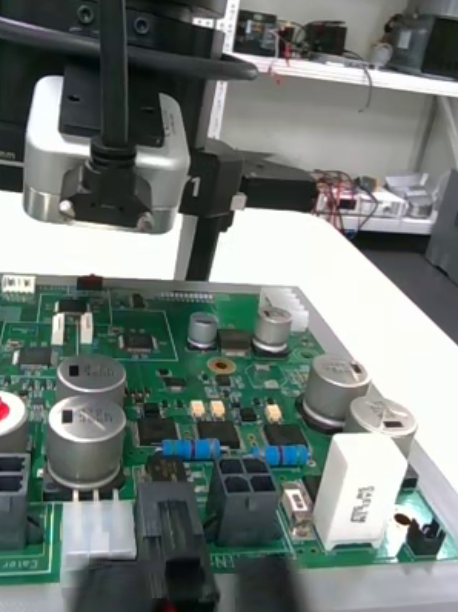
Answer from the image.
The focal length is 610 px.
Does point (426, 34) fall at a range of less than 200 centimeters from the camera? nope
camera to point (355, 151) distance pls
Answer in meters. about 3.027 meters
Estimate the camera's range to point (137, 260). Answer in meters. about 0.654 meters
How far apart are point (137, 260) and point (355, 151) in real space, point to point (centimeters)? about 258.6 centimeters
